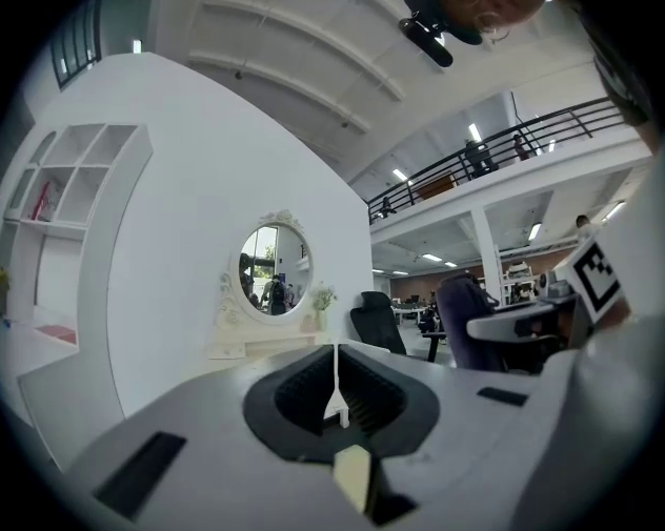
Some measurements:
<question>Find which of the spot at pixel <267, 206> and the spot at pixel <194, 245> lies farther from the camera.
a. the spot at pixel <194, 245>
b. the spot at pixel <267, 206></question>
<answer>b</answer>
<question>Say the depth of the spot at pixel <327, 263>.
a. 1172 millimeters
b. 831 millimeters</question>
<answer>a</answer>
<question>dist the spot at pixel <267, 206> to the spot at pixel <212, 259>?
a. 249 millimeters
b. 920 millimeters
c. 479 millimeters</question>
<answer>c</answer>
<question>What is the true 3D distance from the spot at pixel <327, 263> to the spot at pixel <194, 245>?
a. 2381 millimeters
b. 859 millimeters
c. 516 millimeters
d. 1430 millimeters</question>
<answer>b</answer>
